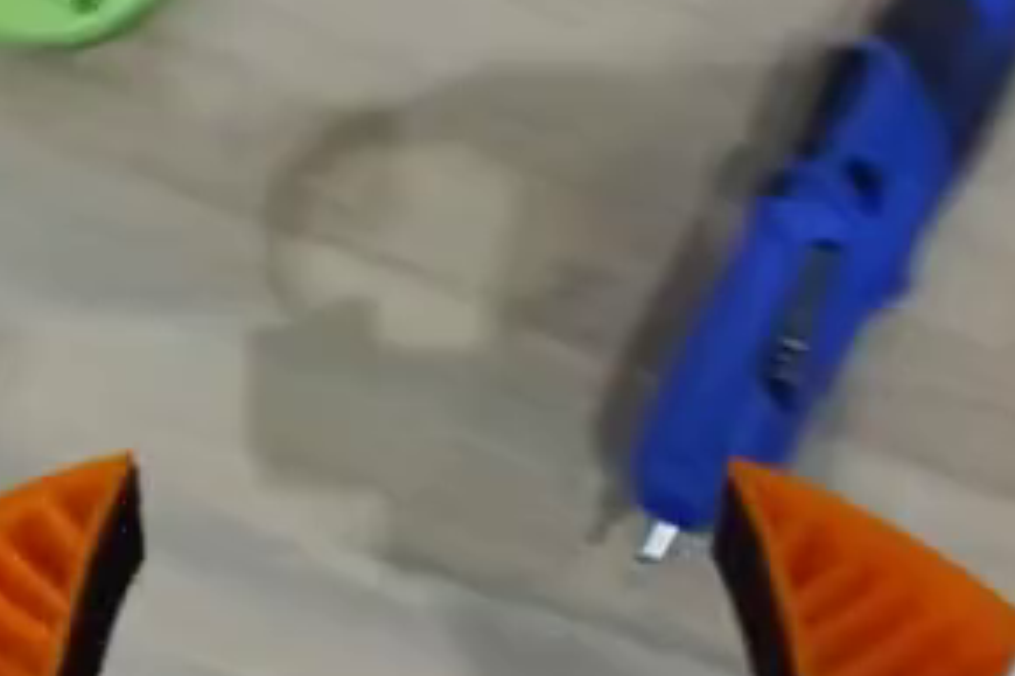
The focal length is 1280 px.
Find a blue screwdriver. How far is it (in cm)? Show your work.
Location: (918, 78)
Opposite edges: (760, 193), (906, 268)
Apparent size = sqrt((906 - 760)**2 + (268 - 193)**2) = 164 px
Physical size ~ 4.8 cm
Depth = focal length * physical size / apparent size = 1280 * 4.8 / 164 = 37.5 cm
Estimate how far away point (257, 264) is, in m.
0.403
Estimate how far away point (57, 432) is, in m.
0.415
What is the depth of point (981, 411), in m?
0.413
